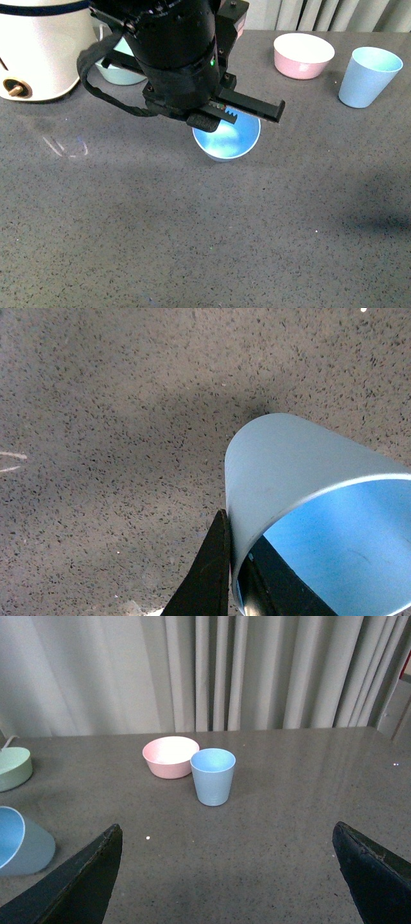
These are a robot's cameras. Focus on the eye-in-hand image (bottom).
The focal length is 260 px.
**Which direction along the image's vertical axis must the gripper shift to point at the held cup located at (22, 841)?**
down

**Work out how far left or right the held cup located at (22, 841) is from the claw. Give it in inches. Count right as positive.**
-8.8

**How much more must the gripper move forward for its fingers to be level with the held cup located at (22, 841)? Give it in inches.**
5.6

